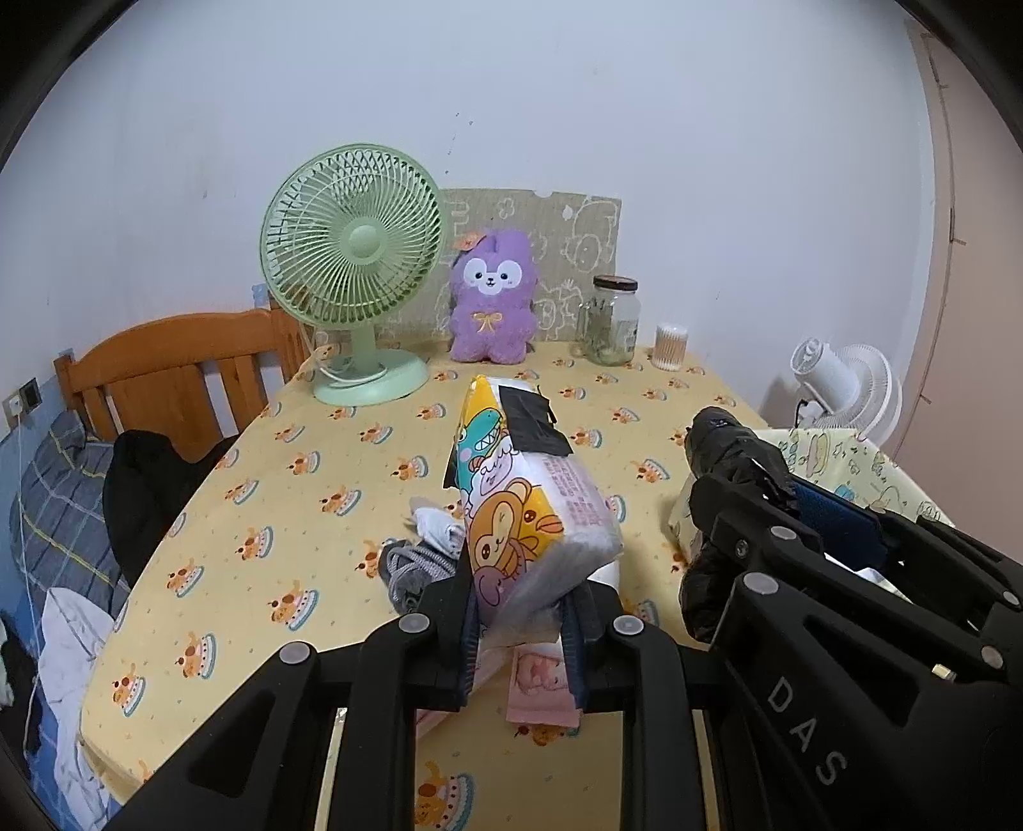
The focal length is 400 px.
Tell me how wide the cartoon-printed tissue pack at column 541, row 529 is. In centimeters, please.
roughly 3.4 cm
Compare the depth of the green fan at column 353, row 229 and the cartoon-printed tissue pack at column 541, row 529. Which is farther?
the green fan
